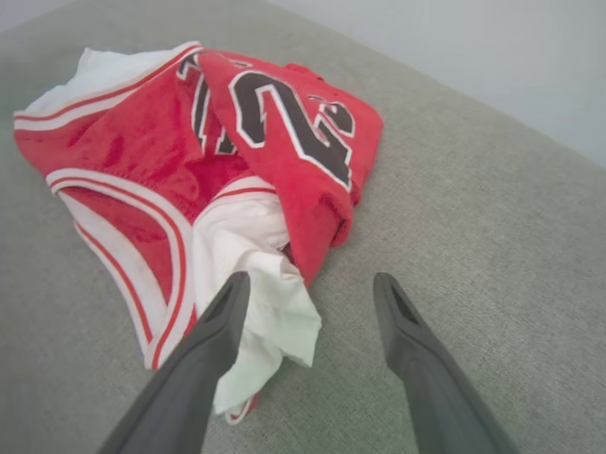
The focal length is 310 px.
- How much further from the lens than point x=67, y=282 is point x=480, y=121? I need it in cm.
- I'd say 8 centimetres.
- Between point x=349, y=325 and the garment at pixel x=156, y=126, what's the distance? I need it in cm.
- It comes to 19 centimetres.
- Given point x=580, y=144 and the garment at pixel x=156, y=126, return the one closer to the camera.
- The garment at pixel x=156, y=126 is closer.
